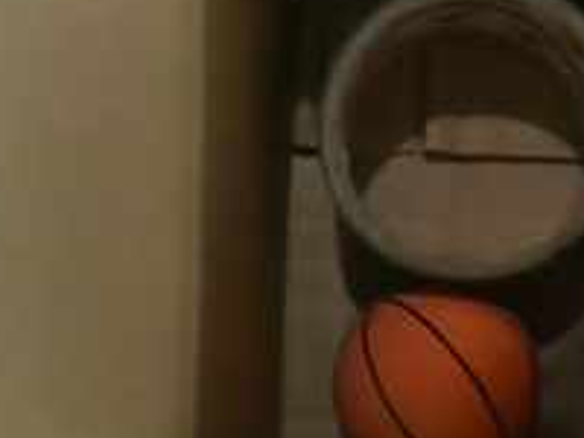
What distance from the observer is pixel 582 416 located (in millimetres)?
402

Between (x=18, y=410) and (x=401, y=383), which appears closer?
(x=18, y=410)

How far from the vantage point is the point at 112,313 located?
270 millimetres

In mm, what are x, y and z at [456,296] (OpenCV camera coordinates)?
(46, 22, 365)

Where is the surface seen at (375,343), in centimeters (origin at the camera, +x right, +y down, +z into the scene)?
(2.3, 3.4, 36.4)

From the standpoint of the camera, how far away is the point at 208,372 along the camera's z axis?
0.959 ft

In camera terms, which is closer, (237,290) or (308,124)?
(237,290)

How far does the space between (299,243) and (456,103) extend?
0.067m

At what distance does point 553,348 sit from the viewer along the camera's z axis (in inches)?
15.98

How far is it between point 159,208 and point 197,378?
0.119ft

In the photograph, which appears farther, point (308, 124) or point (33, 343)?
point (308, 124)

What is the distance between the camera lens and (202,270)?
0.929 ft

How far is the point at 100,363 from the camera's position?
268 mm

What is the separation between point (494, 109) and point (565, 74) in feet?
0.084

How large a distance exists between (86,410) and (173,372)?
19 millimetres

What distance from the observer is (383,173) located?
0.419 meters

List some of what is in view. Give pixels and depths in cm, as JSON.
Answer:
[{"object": "brown tape roll", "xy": [474, 129], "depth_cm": 41.6}, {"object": "small orange ball", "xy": [439, 392], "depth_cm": 35.6}]

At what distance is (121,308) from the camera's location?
0.888 feet
